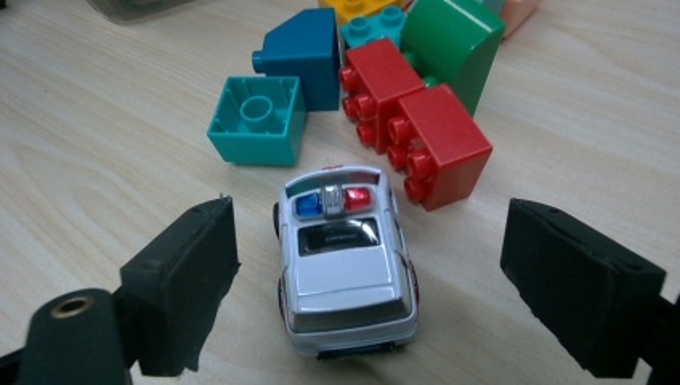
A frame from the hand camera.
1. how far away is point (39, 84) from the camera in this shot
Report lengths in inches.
7.5
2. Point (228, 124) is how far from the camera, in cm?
14.3
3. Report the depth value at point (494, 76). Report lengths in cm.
16.6
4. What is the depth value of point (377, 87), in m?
0.126
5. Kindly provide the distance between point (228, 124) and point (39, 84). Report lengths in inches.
5.3
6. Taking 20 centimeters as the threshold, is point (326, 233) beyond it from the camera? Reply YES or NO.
NO
